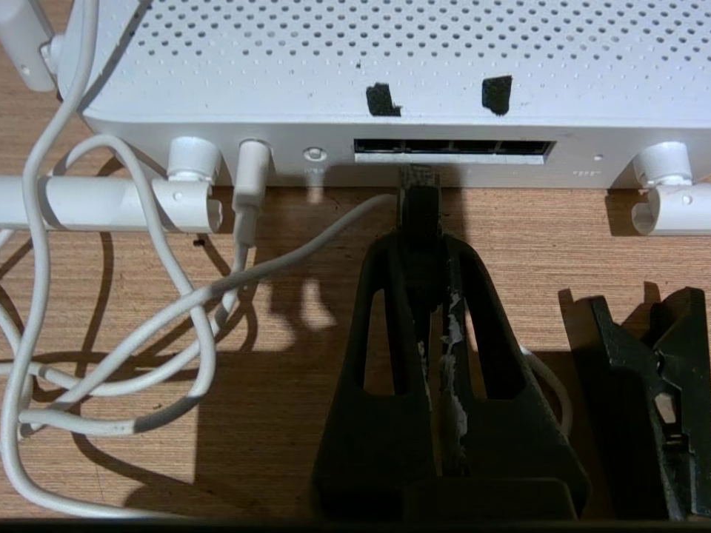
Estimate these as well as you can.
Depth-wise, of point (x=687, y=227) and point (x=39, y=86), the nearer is point (x=687, y=227).
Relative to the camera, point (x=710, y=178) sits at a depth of 15.1 cm.
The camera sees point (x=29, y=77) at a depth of 14.8 cm.
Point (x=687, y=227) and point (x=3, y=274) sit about 19.9 cm from each other.
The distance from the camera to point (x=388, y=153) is 14.0 cm.
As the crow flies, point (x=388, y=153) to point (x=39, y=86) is 10.8 cm.
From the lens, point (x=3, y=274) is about 15.0 cm away.
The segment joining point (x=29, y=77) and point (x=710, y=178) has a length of 21.4 cm.
